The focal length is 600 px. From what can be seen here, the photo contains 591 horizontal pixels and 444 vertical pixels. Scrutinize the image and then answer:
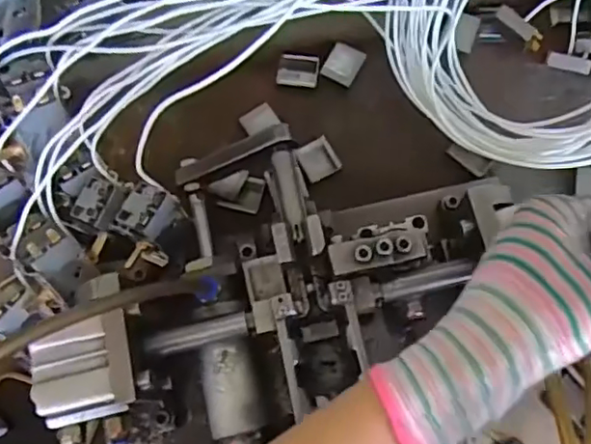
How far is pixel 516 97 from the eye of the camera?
1.424 feet

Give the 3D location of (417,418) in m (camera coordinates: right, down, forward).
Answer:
(0.046, 0.074, 0.225)

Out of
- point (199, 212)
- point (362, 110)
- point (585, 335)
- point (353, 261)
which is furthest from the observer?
point (362, 110)

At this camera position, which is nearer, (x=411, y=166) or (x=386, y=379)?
(x=386, y=379)

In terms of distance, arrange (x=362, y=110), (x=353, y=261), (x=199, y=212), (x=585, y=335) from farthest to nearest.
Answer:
(x=362, y=110)
(x=199, y=212)
(x=353, y=261)
(x=585, y=335)

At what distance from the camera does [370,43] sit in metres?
0.460

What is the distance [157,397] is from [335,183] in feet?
0.621

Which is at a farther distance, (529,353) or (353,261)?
(353,261)

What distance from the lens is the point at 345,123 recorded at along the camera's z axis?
1.489 ft

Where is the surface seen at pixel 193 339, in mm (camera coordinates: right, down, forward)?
(-61, 70, 364)

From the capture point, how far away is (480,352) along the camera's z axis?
0.738 ft

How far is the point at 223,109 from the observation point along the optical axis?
1.488ft

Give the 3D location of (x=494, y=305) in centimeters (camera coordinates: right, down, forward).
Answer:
(7.8, 3.3, 23.2)

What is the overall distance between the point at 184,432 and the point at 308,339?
0.103m

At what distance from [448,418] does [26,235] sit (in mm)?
290

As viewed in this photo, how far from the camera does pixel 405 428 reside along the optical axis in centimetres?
22.5

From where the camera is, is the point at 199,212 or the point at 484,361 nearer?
the point at 484,361

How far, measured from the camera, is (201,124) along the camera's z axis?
455 millimetres

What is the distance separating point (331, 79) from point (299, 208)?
138 mm

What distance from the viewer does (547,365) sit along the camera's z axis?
0.732ft

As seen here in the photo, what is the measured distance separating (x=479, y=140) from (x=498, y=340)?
0.676 feet

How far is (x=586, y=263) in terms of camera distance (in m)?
0.230

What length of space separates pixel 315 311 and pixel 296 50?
0.695 ft
